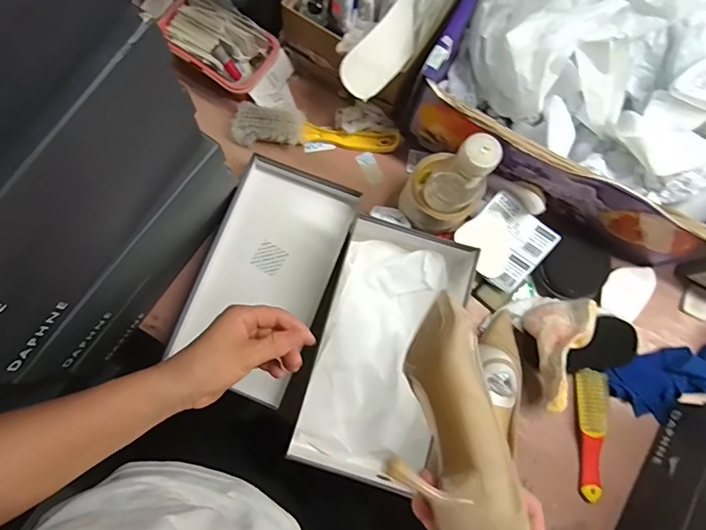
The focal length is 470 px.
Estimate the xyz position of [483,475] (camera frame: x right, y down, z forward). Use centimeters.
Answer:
(8.7, 14.2, 32.6)

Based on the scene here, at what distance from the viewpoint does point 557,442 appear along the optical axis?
0.625m

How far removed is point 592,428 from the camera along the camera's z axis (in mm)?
612

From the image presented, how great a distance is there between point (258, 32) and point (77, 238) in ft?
1.381

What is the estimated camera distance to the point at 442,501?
1.061 ft

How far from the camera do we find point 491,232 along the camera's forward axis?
25.04 inches

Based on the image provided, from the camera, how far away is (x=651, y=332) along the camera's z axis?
2.205ft

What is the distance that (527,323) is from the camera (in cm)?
62.4

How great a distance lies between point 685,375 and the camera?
0.632m

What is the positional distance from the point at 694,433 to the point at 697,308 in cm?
17.4

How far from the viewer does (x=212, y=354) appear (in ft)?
1.265

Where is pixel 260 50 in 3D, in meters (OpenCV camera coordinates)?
(-0.131, -0.301, 0.651)

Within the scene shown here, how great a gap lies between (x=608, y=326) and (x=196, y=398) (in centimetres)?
51.0

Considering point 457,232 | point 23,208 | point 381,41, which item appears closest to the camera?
point 23,208

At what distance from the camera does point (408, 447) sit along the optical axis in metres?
0.554

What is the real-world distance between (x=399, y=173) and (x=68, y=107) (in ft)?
1.554

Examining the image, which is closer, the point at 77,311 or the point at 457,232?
the point at 77,311

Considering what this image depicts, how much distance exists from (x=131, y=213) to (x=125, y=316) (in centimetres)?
17.9

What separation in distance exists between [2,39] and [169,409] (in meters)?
0.285

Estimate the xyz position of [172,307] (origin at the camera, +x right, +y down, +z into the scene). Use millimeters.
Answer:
(-243, 57, 614)

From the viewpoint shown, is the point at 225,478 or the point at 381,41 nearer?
the point at 225,478

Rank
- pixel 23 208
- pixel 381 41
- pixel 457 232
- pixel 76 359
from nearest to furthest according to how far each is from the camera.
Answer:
pixel 23 208 < pixel 76 359 < pixel 381 41 < pixel 457 232

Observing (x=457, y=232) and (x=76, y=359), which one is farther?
(x=457, y=232)
